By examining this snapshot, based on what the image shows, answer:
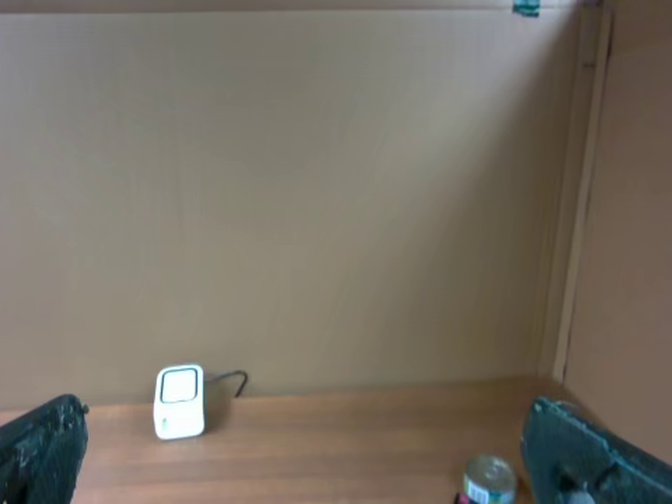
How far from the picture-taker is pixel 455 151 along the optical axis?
0.883m

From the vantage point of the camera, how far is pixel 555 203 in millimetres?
933

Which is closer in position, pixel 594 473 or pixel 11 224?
pixel 594 473

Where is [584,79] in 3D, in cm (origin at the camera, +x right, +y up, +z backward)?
(45.3, 31.6, -85.8)

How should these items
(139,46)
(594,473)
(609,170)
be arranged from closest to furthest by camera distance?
(594,473), (139,46), (609,170)

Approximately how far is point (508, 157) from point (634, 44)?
25.3 centimetres

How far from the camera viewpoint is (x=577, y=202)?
0.925 m

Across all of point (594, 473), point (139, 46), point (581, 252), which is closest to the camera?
point (594, 473)

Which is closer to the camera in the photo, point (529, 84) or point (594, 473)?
point (594, 473)

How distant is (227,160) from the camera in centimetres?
84.1

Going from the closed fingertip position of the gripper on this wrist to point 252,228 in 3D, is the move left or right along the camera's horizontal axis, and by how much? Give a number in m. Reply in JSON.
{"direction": "left", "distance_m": 0.158}

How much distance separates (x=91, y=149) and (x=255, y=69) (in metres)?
0.336

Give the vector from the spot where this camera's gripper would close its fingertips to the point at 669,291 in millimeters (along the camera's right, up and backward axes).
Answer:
(490, -23, -595)

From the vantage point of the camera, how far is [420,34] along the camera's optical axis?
0.816 meters

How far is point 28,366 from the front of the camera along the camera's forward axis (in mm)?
906

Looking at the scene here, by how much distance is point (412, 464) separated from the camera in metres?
0.776

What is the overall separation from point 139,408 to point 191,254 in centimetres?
35.1

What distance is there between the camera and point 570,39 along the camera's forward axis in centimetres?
84.9

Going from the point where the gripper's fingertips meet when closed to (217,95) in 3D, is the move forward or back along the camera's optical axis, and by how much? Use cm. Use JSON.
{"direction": "forward", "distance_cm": 71.1}

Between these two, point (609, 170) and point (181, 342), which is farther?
point (181, 342)

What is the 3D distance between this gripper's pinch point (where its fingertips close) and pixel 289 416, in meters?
0.860

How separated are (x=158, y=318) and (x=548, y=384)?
837mm

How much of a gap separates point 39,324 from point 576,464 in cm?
104.0

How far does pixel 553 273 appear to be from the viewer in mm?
971

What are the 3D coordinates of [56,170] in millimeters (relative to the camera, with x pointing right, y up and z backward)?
(-521, 153, -806)

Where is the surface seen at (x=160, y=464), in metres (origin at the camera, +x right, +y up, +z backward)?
(-0.308, -0.371, -0.770)

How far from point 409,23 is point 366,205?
1.091 ft
